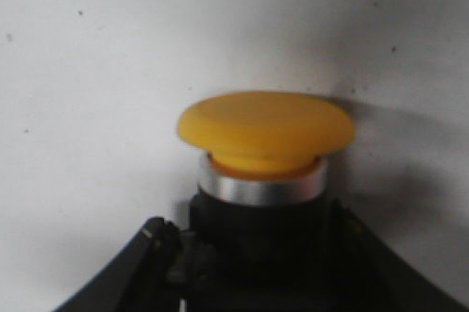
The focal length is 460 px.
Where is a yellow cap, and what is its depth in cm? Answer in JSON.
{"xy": [258, 134], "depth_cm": 9.7}
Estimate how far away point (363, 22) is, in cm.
11.5
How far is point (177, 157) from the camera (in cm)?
13.1
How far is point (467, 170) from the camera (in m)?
0.12
